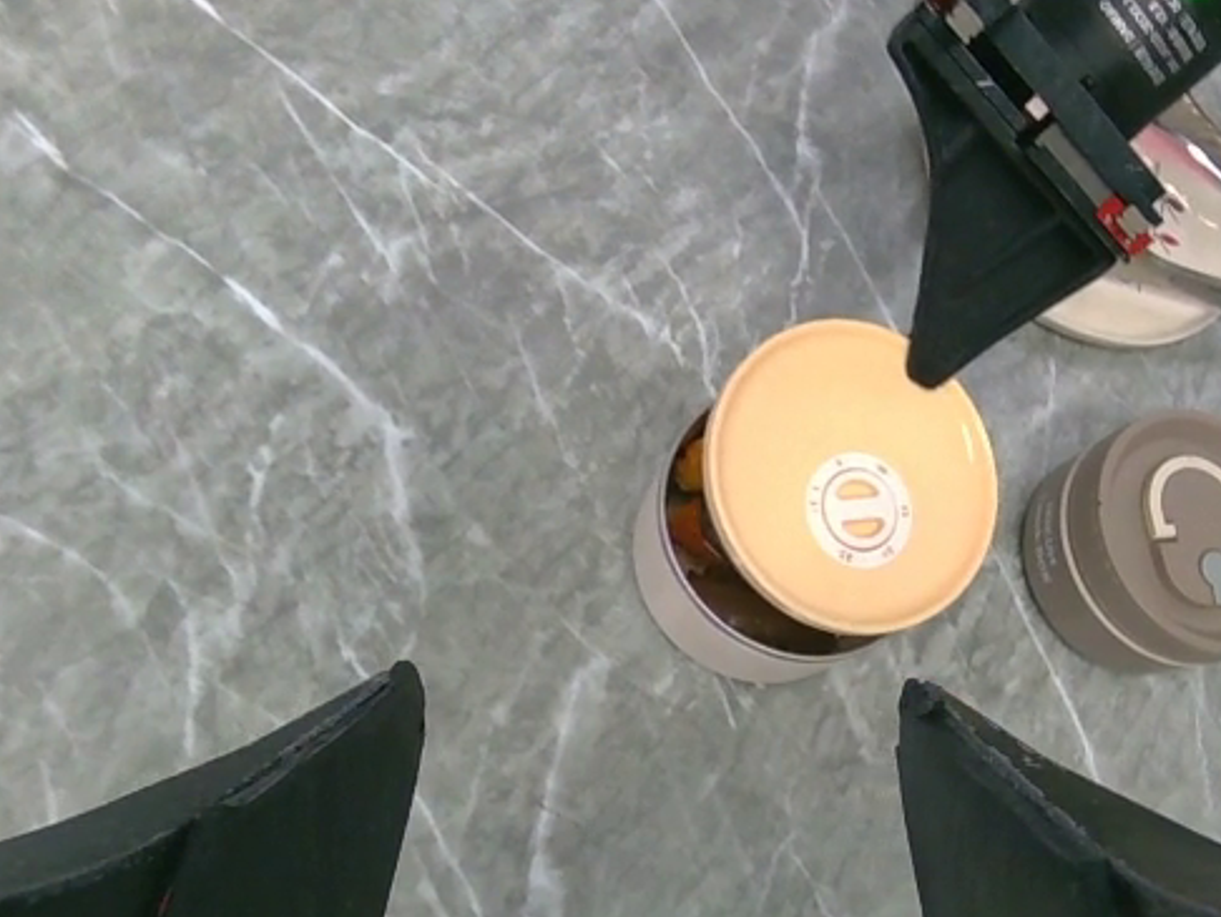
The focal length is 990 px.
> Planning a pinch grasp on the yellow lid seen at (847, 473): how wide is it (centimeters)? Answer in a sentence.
From the image, the width of the yellow lid seen at (847, 473) is estimated at 11.3 cm.
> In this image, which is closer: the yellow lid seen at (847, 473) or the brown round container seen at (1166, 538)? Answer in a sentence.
Of the yellow lid seen at (847, 473) and the brown round container seen at (1166, 538), the lower depth value goes to the yellow lid.
